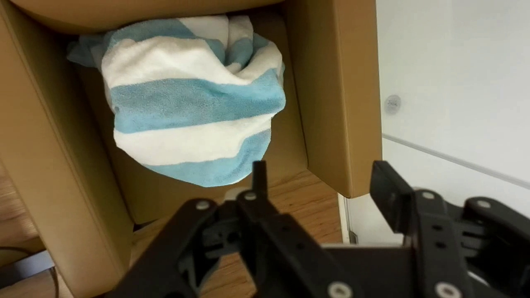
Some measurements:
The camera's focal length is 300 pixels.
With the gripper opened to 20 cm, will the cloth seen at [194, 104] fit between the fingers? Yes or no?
no
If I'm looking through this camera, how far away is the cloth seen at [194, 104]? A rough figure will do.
0.56 m
